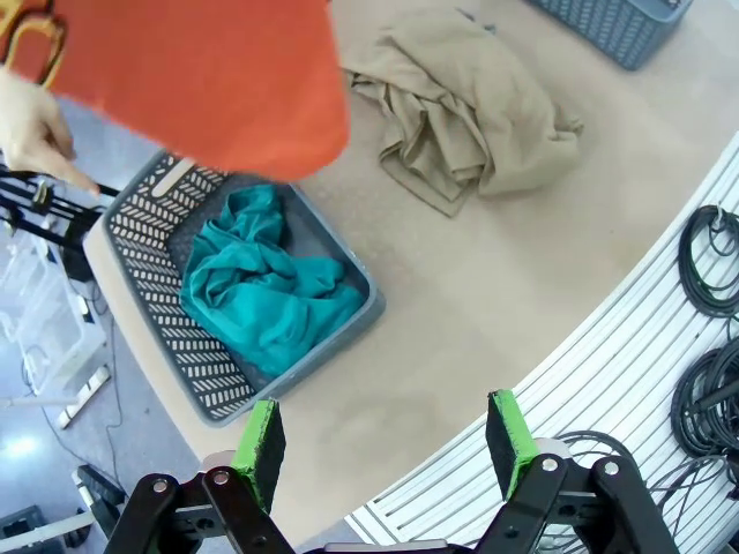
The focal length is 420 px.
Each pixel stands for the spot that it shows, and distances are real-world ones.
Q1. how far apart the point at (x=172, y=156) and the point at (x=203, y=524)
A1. Close to 45.5 centimetres.

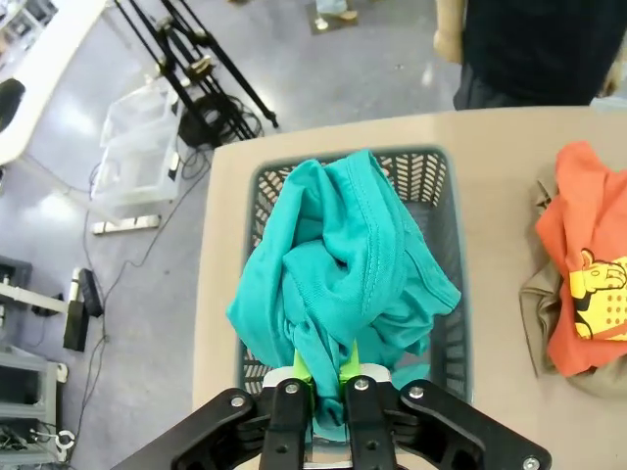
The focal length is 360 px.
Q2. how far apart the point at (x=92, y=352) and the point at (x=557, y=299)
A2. Close to 192.2 centimetres.

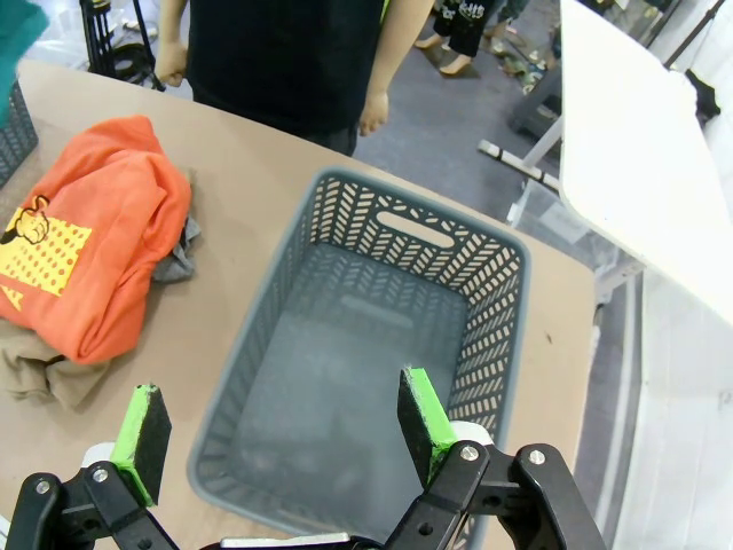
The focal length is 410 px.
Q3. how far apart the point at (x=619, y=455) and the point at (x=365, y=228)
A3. Close to 152.0 centimetres.

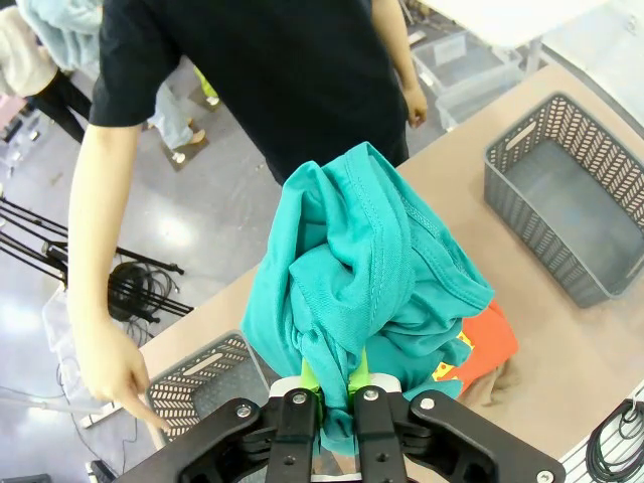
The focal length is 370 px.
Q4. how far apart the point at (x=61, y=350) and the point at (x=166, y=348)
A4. Close to 172.8 centimetres.

